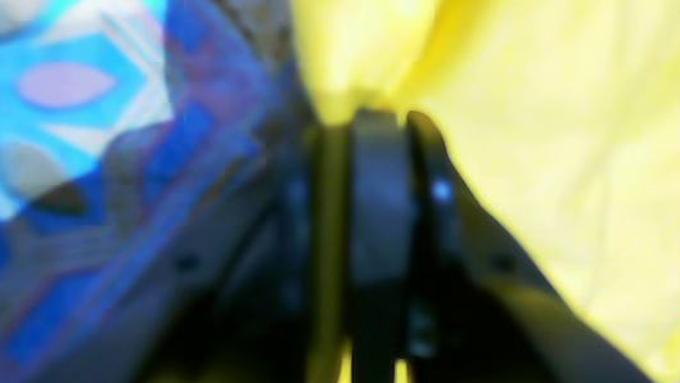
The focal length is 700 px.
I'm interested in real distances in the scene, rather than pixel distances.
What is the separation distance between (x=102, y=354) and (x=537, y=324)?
0.047 m

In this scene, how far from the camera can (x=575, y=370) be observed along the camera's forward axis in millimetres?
69

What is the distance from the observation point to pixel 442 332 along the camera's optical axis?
9.6cm

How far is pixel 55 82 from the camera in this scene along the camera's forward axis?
12.8 centimetres

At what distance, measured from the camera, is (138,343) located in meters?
0.075

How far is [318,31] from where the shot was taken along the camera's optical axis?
0.441 ft

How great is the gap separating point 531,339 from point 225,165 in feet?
0.292

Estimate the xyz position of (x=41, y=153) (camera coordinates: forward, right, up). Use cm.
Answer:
(12.9, -5.4, 0.7)

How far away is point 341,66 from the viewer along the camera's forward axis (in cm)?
13.6

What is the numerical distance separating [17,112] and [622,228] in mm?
163

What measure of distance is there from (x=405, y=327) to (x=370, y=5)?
66 mm

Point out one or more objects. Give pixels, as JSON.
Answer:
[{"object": "yellow cloth", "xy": [579, 55]}]

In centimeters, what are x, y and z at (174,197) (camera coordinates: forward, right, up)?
(14.3, -3.4, -0.1)

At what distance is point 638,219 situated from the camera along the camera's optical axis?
206mm

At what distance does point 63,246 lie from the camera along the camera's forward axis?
13.5cm
